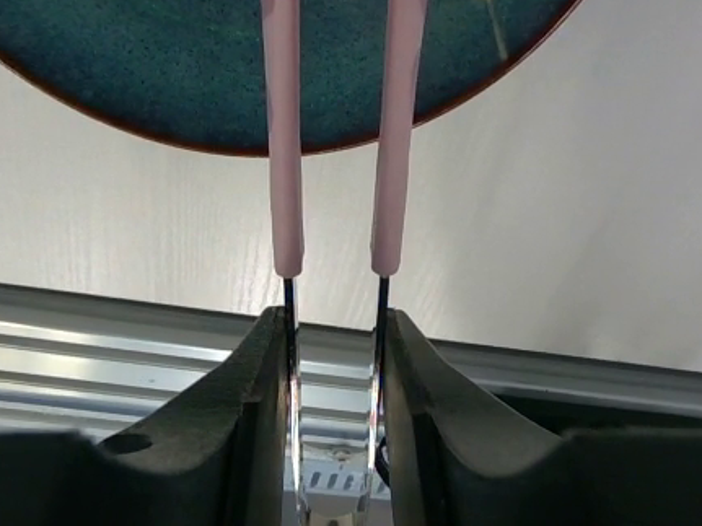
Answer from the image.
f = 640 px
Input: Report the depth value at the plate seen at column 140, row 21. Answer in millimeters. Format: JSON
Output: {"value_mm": 195}
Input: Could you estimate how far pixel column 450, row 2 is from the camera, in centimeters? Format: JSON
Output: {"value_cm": 19.1}
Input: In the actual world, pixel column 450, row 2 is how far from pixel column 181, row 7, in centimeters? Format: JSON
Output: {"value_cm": 8.3}
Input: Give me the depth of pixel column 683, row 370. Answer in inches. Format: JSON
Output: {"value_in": 13.8}
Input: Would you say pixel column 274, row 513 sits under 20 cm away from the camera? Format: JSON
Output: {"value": true}
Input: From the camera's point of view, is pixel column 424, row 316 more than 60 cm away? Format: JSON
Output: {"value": false}
